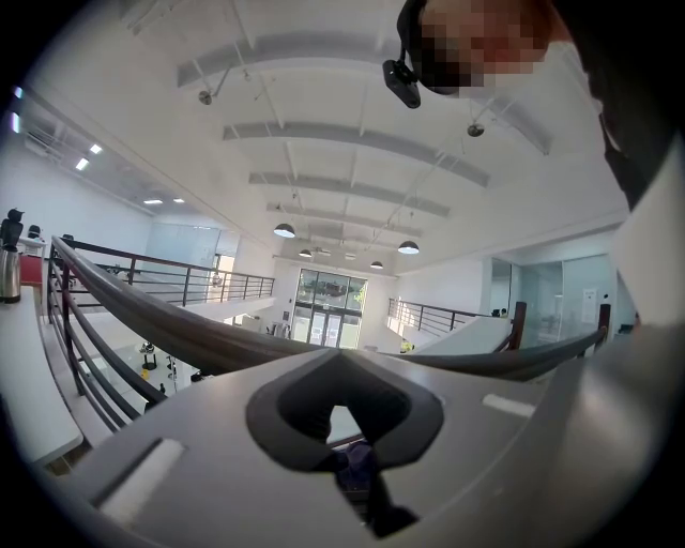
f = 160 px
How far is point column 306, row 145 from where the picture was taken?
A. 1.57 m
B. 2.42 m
B.
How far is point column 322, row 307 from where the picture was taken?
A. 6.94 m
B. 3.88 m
A.
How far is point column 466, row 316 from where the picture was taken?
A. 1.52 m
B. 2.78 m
B.
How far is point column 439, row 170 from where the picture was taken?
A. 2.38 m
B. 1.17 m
A.
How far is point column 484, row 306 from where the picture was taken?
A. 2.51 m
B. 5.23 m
A.
